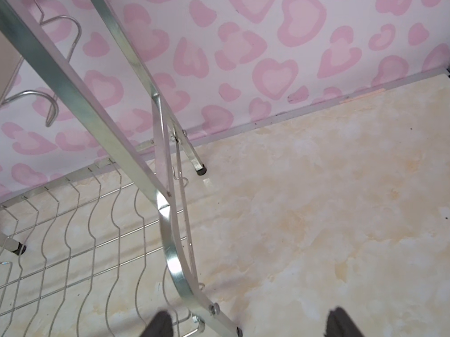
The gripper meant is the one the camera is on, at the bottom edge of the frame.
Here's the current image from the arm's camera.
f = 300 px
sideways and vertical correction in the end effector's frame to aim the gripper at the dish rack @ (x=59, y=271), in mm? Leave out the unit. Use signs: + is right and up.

-265, -244

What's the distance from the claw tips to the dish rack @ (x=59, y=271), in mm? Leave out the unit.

442

